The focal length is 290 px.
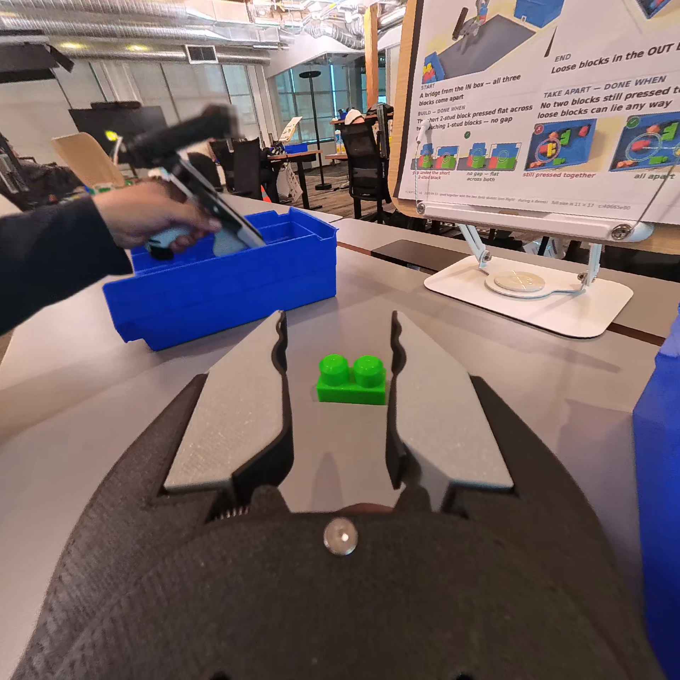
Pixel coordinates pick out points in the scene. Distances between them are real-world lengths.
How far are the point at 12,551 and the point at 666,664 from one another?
0.360 metres

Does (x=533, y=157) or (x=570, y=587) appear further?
(x=533, y=157)

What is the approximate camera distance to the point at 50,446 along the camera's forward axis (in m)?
0.263

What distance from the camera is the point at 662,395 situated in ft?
0.586

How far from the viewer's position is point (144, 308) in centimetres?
33.1

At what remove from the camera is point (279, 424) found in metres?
0.075

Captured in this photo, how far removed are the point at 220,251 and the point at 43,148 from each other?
7379 mm

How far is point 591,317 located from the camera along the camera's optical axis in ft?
1.087

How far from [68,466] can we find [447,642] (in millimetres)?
328

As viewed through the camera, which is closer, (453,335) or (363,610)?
(363,610)

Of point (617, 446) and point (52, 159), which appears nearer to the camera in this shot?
point (617, 446)

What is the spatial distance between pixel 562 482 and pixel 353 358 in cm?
26.1

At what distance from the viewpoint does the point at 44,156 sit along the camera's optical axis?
191.99 inches

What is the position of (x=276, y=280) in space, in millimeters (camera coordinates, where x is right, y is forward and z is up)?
(-86, 386, 81)

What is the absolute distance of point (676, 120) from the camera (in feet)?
0.656

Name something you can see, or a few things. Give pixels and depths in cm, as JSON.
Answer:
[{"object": "green two-stud block", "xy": [351, 380], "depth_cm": 26.7}, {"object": "white stand", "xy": [526, 290], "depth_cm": 38.2}, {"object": "bin", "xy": [228, 290], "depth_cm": 36.4}]

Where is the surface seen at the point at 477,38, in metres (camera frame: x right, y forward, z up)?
(0.130, 0.270, 0.285)

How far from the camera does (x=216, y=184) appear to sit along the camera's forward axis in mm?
3298
